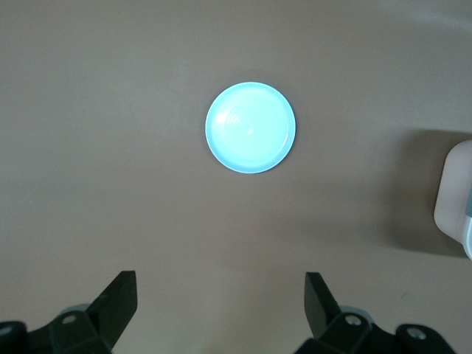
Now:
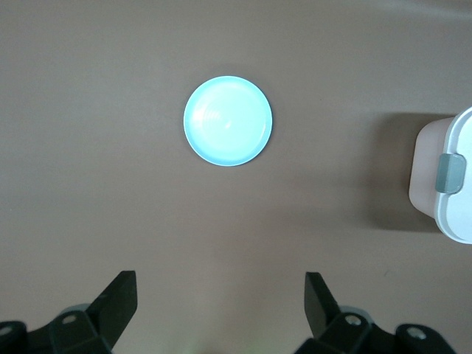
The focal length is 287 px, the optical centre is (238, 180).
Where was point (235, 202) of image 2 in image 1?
[252, 210]
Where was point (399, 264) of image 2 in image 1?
[418, 287]
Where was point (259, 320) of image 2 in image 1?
[267, 332]
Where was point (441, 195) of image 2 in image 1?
[471, 219]
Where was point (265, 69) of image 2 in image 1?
[291, 77]
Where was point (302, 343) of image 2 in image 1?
on the gripper
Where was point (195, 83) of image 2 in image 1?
[220, 88]
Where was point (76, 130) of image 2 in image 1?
[99, 127]
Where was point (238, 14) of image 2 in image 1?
[268, 20]
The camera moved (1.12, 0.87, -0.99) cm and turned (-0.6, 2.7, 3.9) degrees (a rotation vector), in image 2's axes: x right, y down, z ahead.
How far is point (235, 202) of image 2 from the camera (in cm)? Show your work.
Match in image 1: (252, 210)
Lens distortion: small
Without the rotation = (252, 210) rotated by (0.6, -2.7, -3.9) degrees = (240, 206)
Shift in x = 240 − 235 = 5 px, too small to triangulate
Estimated depth ≈ 63.9 cm
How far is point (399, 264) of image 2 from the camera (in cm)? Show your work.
Match in image 1: (418, 287)
Lens distortion: small
Without the rotation = (418, 287) rotated by (0.6, -2.7, -3.9) degrees = (406, 269)
Shift in x = 406 − 399 = 7 px, too small to triangulate
Estimated depth ≈ 65.0 cm
